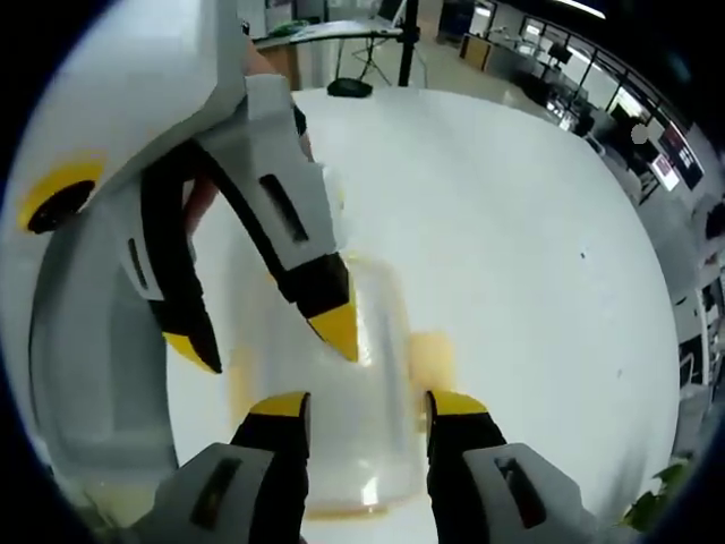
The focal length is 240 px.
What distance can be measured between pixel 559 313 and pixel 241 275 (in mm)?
380

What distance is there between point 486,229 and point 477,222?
0.015 metres

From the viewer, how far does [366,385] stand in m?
0.195

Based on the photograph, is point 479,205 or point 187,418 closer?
point 187,418

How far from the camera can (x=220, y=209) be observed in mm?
266

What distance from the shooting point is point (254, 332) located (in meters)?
0.208

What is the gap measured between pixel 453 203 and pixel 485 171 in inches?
4.39

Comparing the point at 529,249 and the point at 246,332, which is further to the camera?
the point at 529,249

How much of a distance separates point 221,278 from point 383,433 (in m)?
0.225

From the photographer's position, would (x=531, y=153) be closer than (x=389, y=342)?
No

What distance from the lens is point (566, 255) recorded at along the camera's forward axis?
0.267 meters

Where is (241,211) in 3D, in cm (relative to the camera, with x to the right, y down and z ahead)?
(-4.4, -2.4, 7.5)

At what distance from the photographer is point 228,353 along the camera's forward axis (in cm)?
19.8

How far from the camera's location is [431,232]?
10.35 inches

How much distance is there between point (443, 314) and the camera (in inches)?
8.85

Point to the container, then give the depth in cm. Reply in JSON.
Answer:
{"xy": [368, 453], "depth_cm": 16.9}

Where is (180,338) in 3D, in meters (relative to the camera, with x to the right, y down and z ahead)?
(-0.100, 0.033, 0.098)

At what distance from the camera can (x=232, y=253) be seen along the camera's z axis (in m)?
0.241
